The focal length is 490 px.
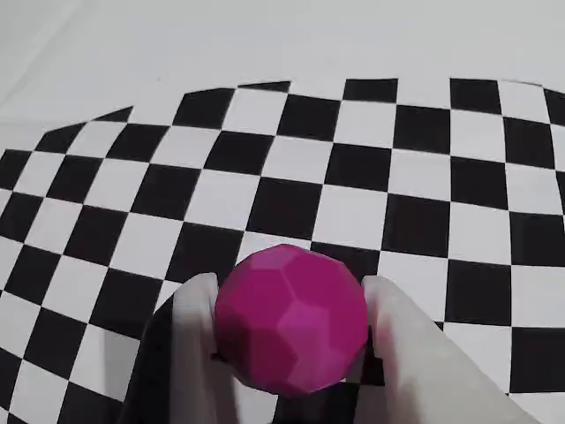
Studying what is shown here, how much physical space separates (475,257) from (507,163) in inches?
1.54

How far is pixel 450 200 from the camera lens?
0.15 metres

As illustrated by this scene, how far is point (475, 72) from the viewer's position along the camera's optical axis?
0.581 ft

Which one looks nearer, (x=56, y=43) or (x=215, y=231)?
(x=215, y=231)

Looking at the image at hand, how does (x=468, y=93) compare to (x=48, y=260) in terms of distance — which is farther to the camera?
(x=468, y=93)

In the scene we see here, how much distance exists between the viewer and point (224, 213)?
0.15 meters

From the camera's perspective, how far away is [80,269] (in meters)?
0.14

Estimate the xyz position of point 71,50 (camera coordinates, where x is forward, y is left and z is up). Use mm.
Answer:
(207, 127, 82)

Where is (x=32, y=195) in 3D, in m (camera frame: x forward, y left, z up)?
(0.154, 0.109, 0.005)

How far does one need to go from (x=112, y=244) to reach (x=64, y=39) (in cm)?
14.8

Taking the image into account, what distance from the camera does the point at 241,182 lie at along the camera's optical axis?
15.3 centimetres

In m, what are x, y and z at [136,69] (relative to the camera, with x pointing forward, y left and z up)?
(0.191, 0.079, 0.061)

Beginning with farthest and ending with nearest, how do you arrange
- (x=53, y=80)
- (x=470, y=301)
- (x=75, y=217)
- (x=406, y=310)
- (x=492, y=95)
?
(x=53, y=80), (x=492, y=95), (x=75, y=217), (x=470, y=301), (x=406, y=310)

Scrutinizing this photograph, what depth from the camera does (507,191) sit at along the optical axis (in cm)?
14.6

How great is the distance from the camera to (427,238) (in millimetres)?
139

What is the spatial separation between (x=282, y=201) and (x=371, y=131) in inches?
1.60

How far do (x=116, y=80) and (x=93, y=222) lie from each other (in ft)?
0.24

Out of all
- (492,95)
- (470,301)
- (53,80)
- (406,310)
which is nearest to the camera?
(406,310)

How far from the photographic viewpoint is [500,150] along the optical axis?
0.15 meters

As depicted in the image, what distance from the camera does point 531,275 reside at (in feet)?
0.42

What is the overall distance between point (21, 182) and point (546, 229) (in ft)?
0.63

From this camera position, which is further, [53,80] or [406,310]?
[53,80]

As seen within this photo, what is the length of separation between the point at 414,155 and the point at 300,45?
0.07 metres
